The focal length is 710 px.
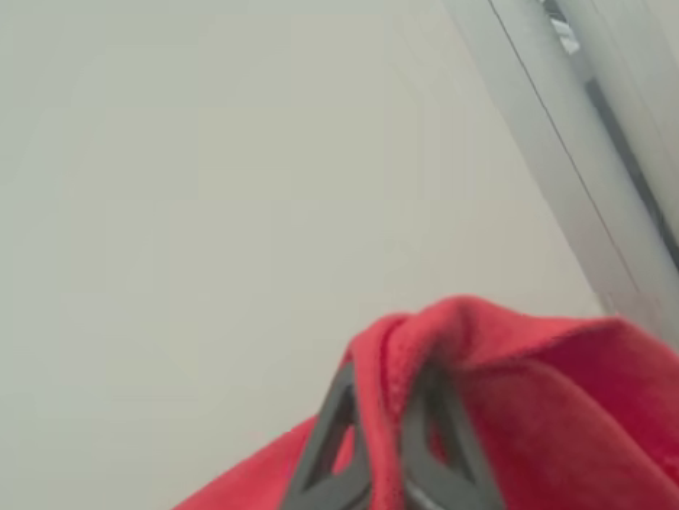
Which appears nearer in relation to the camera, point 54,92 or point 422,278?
point 422,278

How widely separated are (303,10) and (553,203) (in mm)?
183

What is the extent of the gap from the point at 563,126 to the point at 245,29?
20.6 centimetres

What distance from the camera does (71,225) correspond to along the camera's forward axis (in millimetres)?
573

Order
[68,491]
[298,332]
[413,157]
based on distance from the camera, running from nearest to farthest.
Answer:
[413,157] < [298,332] < [68,491]

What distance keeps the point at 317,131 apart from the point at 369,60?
0.174ft

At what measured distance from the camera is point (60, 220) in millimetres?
580

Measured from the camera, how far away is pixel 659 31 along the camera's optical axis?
323 mm

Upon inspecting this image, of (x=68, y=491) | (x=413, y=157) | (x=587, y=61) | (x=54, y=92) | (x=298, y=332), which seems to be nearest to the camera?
(x=587, y=61)

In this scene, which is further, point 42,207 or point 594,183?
point 42,207

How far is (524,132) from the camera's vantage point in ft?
1.18

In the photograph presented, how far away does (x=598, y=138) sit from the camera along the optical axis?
34.0 cm

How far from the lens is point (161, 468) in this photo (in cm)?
57.1

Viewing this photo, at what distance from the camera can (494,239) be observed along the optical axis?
0.38 metres

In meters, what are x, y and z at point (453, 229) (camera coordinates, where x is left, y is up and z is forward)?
(-0.063, 0.014, 0.390)

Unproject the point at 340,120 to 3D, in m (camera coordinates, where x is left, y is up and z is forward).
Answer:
(-0.002, 0.077, 0.420)

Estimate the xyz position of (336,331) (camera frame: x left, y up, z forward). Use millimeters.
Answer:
(1, -48, 446)

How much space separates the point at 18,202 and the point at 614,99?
0.48 metres

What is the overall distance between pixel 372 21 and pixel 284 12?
6.0cm

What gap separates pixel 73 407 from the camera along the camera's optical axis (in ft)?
2.04

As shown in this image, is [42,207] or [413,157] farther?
[42,207]

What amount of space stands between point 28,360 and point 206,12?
361mm

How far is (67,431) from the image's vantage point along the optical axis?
2.074ft
